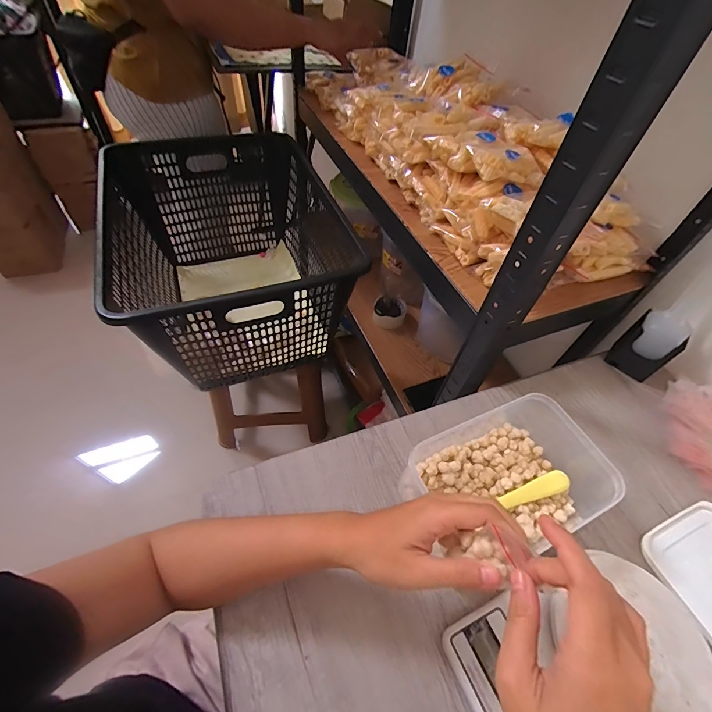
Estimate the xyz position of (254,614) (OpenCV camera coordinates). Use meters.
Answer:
(-0.094, 0.241, 0.331)

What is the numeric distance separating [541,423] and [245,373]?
1.881ft

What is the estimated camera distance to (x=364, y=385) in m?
1.246

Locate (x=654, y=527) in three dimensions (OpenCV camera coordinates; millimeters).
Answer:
(343, 198, 409)

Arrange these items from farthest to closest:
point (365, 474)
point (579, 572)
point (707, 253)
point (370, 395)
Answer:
point (370, 395)
point (707, 253)
point (365, 474)
point (579, 572)

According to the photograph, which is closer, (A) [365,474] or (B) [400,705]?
(B) [400,705]

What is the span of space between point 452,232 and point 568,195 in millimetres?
239

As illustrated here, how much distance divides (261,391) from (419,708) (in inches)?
47.44

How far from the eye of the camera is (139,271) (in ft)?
2.485

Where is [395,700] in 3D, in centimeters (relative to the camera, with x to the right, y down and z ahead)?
(3.4, 29.4, 30.4)

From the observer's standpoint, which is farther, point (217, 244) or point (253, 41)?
point (253, 41)

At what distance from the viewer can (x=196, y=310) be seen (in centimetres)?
54.2

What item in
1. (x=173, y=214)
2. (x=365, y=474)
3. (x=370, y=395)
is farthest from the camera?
(x=370, y=395)

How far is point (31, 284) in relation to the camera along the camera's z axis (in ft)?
5.501

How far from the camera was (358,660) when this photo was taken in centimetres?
31.8

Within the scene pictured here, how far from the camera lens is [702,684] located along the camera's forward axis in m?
0.301

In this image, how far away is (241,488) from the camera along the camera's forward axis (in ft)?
1.304

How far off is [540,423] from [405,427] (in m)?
0.181

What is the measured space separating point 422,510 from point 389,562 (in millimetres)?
41

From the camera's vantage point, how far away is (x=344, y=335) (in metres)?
1.314

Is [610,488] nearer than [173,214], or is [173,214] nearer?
[610,488]

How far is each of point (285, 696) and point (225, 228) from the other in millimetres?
1071

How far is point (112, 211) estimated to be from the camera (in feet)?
2.441
